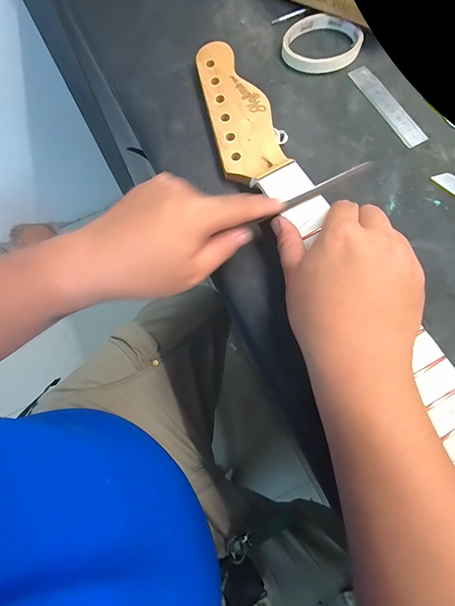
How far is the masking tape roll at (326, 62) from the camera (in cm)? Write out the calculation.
Edges: (281, 44), (362, 44)
Actual size ≈ 9.8 cm
Apparent size = 362 - 281 = 81 px
Focal length ≈ 290 px
Distance = focal length * actual size / apparent size = 290 * 9.8 / 81 = 35.1 cm
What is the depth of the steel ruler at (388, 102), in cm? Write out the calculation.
Edges: (356, 68), (419, 144)
Actual size ≈ 11.3 cm
Apparent size = sqrt((419 - 356)^2 + (144 - 68)^2) = 99 px
Distance = focal length * actual size / apparent size = 290 * 11.3 / 99 = 33.1 cm
